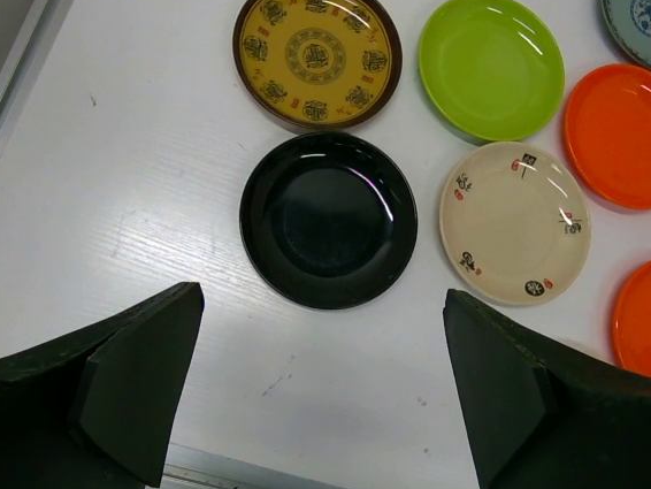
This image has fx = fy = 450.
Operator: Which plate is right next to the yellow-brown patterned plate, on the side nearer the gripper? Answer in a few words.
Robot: the black plate
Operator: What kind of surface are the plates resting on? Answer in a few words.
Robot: a white tabletop
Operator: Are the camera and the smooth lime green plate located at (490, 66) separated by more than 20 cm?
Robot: Yes.
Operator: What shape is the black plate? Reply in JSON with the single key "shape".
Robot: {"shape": "round"}
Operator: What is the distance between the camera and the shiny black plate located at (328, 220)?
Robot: 38.8 cm.
